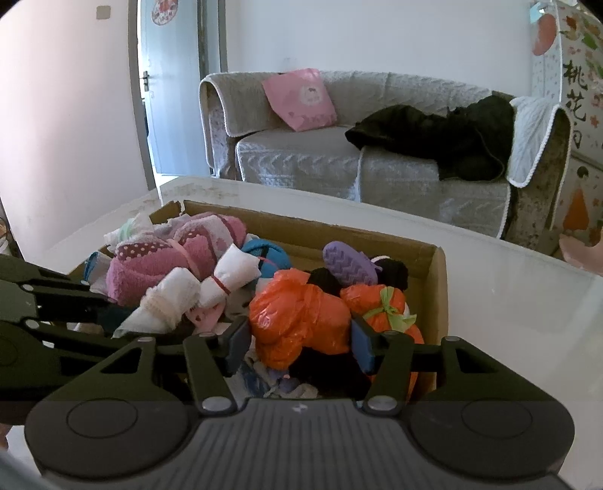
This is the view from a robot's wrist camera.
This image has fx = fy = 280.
the orange bag at x=301, y=320 z distance from camera: 14 cm.
the box at x=437, y=286 z distance from camera: 19 cm.
the surface at x=413, y=169 z distance from camera: 91 cm.
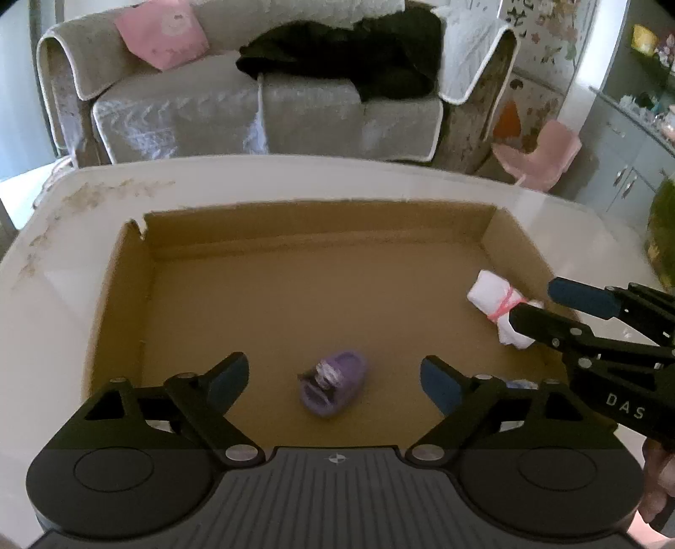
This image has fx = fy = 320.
the open cardboard box at x=320, y=207 z distance from camera: 24 cm.
the pink chair at x=540, y=156 z distance from camera: 108 cm.
the small purple slipper toy at x=337, y=386 z distance from camera: 17 cm.
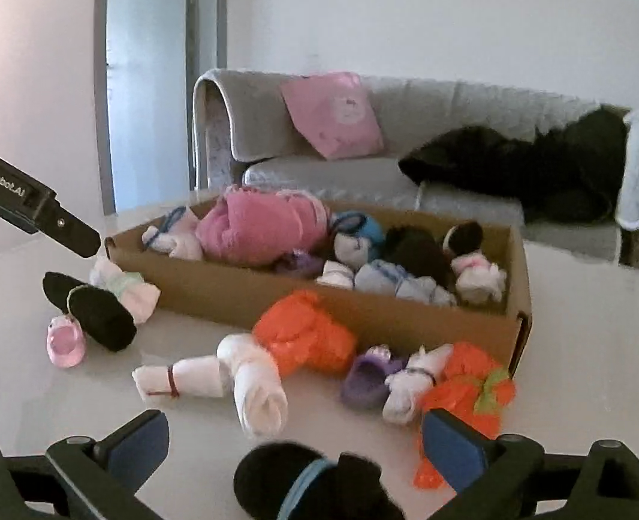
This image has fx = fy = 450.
the surface at x=559, y=331 z distance from camera: 32 cm.
the surface at x=428, y=80 z distance from camera: 171 cm.
the surface at x=335, y=211 z distance from camera: 48 cm.
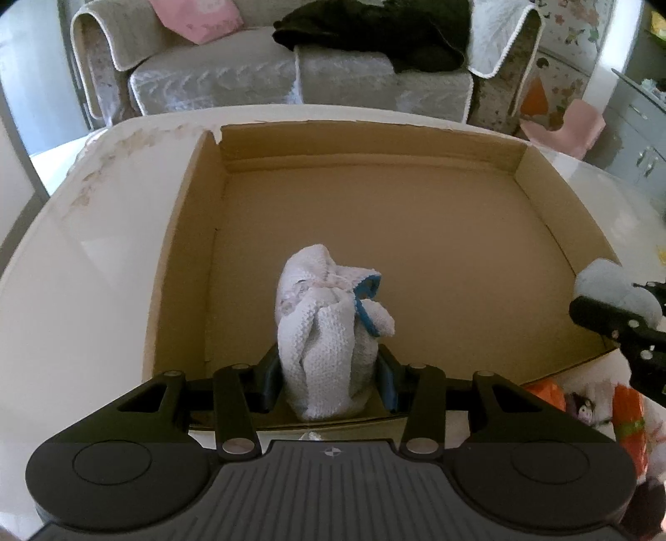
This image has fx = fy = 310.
the surface at x=587, y=278 z distance from camera: 14 cm.
the cardboard box at x=416, y=167 z distance from camera: 28 cm.
the surface at x=271, y=294 z distance from camera: 19 cm.
